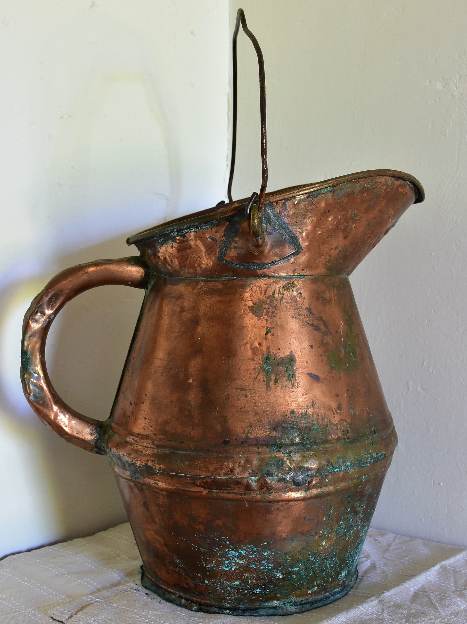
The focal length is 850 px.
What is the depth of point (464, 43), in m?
0.824
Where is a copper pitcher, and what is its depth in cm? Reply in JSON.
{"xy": [243, 391], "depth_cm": 68.1}
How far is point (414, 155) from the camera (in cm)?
86.8
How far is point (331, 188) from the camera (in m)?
0.680
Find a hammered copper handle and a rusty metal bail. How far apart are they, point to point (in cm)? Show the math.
Hammered copper handle: pixel (37, 345), depth ≈ 75.1 cm
Rusty metal bail: pixel (251, 205), depth ≈ 66.7 cm
Difference in the image plane ≈ 22.0 cm
Depth difference = 75.1 - 66.7 = 8.4 cm
Distance = √(difference in the image plane² + depth difference²) = √(22.0² + 8.4²) = 23.5 cm
